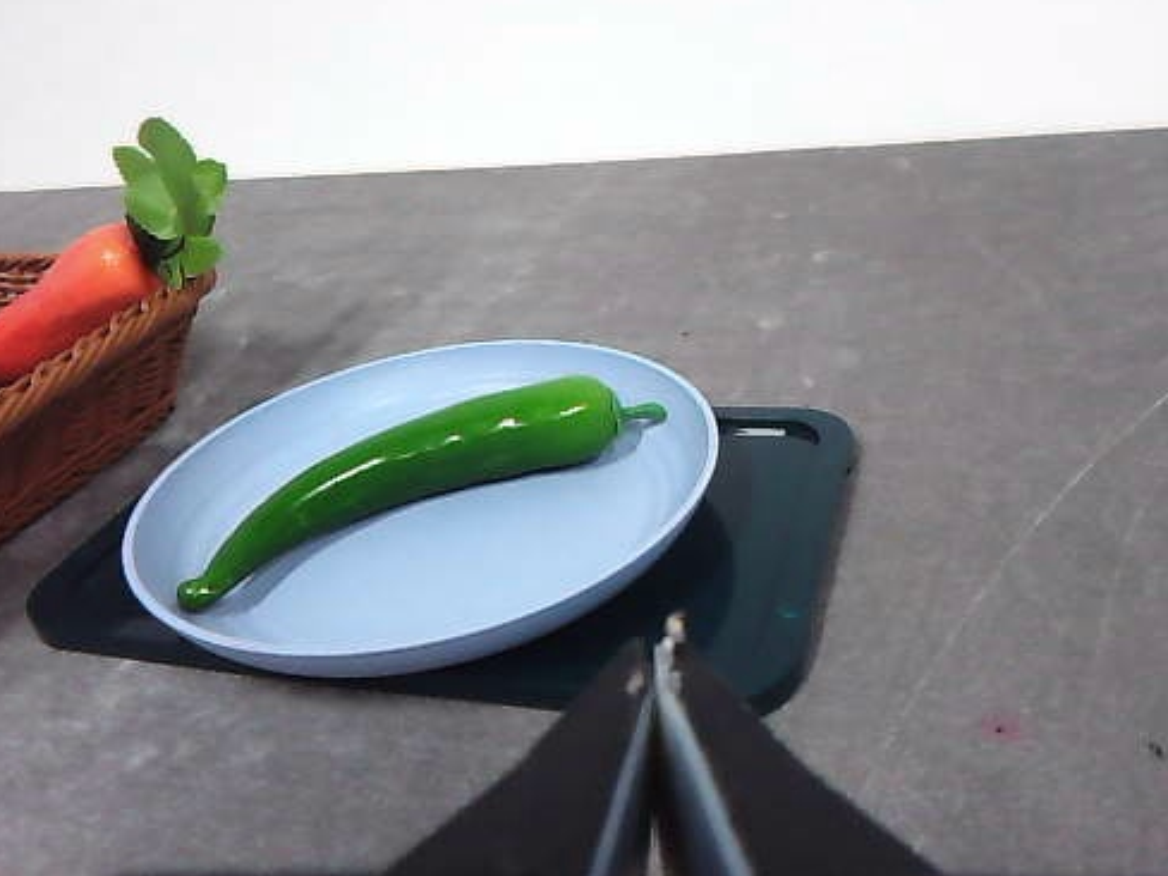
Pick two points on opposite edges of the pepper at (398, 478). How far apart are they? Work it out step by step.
True span ≈ 14.1 cm
Edge pixels: (222, 546), (613, 396)
Span in pixels = √((613 − 222)² + (546 − 396)²) = 419 px
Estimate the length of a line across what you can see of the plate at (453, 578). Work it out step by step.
True span ≈ 18.8 cm
Edge pixels: (128, 578), (715, 443)
Span in pixels = √((715 − 128)² + (578 − 443)²) = 602 px
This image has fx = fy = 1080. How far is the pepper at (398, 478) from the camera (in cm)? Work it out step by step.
Distance from the camera = focal length × true span ÷ span in pixels = 1080 × 14.1 ÷ 419 = 36.3 cm
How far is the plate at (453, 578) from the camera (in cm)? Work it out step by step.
Distance from the camera = focal length × true span ÷ span in pixels = 1080 × 18.8 ÷ 602 = 33.7 cm
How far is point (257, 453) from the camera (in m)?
0.407
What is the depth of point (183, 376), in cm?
53.3
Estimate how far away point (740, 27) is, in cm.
69.8
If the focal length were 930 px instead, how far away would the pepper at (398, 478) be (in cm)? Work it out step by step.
Distance from the camera = focal length × true span ÷ span in pixels = 930 × 14.1 ÷ 419 = 31.3 cm
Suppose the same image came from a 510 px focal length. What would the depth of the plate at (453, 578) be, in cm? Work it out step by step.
Distance from the camera = focal length × true span ÷ span in pixels = 510 × 18.8 ÷ 602 = 15.9 cm
